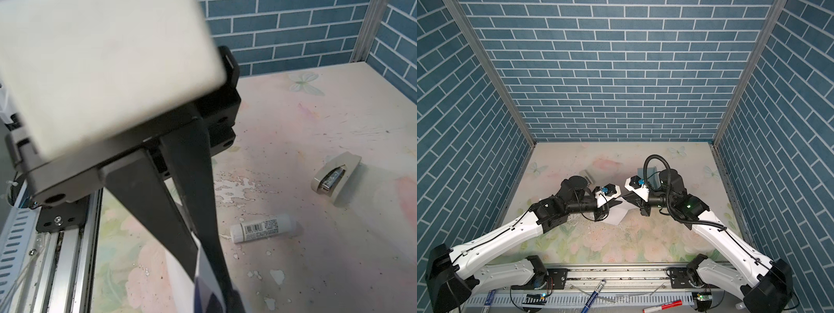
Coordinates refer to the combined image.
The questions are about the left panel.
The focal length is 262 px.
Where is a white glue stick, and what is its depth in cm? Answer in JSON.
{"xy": [265, 227], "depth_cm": 38.8}
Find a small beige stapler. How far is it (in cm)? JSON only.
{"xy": [336, 176], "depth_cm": 45.2}
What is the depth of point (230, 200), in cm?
44.7
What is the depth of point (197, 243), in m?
0.11
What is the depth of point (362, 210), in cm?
43.5
